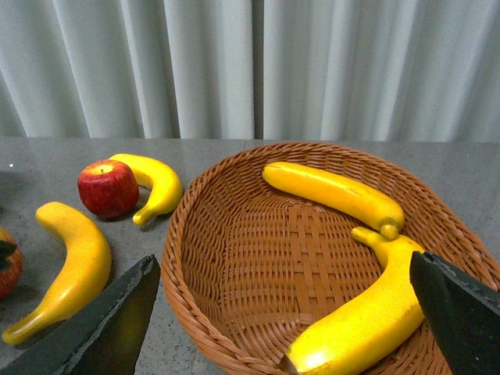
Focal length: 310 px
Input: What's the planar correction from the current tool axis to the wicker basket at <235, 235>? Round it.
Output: left by 2 cm, then down by 14 cm
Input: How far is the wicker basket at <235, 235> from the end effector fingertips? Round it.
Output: around 24 cm
